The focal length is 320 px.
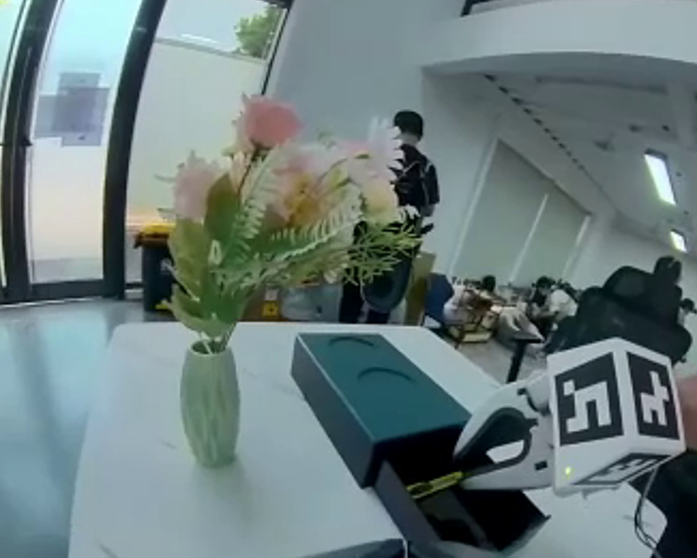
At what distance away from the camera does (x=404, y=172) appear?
2.00 m

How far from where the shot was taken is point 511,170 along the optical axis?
12.502 ft

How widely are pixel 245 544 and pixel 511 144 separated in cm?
439.1

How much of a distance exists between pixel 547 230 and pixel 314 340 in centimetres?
522.6

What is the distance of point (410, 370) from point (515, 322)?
15.902ft

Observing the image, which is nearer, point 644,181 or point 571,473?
point 571,473

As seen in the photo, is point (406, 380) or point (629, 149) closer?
point (406, 380)

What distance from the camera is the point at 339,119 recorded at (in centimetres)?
275.6

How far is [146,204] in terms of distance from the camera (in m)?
2.50

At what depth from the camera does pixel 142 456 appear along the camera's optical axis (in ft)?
0.92

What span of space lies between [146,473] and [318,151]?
1.046 feet

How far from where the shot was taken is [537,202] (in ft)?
14.01

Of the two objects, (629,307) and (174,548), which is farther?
(629,307)

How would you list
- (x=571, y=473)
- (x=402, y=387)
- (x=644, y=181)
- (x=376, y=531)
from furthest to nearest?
(x=644, y=181)
(x=402, y=387)
(x=376, y=531)
(x=571, y=473)

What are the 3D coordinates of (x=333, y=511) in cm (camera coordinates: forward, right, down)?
(25.5, -2.2, 21.6)

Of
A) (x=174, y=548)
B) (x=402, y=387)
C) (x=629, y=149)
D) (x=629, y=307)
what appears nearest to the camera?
(x=174, y=548)

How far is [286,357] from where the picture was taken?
544 mm

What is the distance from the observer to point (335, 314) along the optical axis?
244.4cm

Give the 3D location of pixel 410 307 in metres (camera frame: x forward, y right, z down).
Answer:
(3.531, 0.675, 0.302)

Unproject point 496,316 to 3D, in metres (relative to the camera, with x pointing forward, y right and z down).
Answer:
(4.460, 2.161, 0.474)

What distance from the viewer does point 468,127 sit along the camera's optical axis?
10.877 feet

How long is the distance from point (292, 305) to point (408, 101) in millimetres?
2142

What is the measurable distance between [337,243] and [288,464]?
23.8 centimetres
